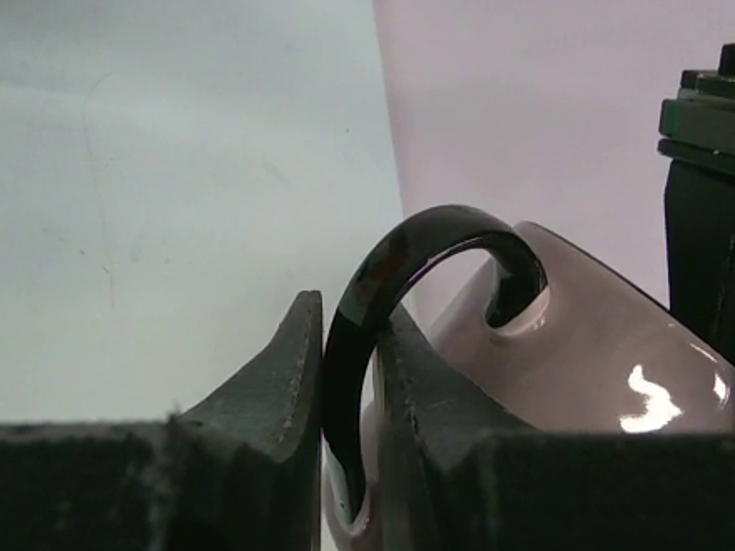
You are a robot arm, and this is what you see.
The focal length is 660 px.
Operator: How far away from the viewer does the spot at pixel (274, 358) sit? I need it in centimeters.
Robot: Somewhere near 10.3cm.
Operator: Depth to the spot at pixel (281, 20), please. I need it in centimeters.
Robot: Approximately 60.3cm.
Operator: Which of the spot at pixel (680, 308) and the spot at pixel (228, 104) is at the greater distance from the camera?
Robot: It would be the spot at pixel (228, 104).
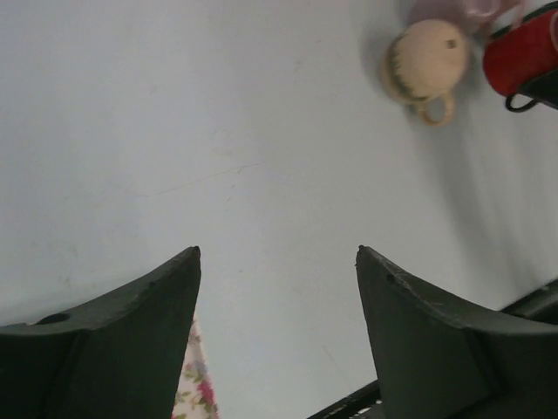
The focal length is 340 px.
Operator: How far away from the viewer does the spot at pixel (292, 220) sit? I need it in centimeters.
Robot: Somewhere near 41.4cm.
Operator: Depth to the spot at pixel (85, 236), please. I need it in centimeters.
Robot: Approximately 33.1cm.
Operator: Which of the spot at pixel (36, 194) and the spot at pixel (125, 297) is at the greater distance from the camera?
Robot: It would be the spot at pixel (36, 194).
